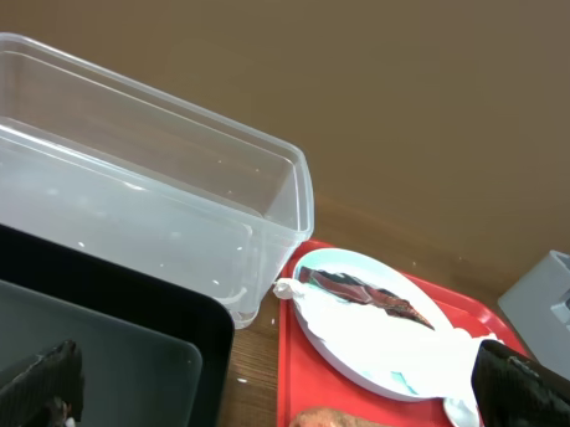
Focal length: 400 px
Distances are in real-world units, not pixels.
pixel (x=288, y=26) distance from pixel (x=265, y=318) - 37.7 cm
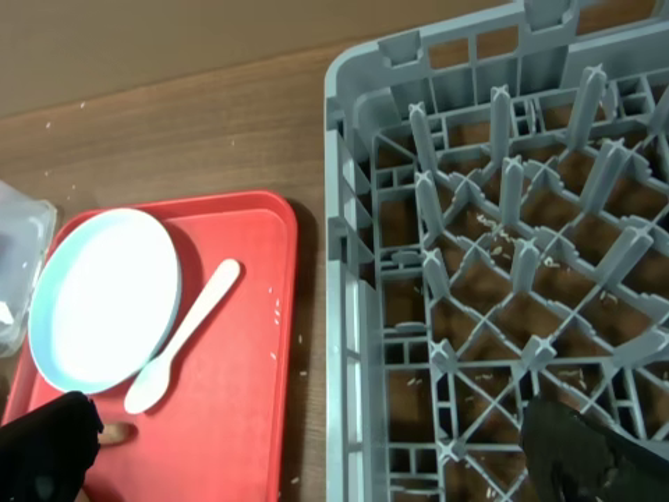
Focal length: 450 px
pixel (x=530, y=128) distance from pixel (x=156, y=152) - 37.9 cm
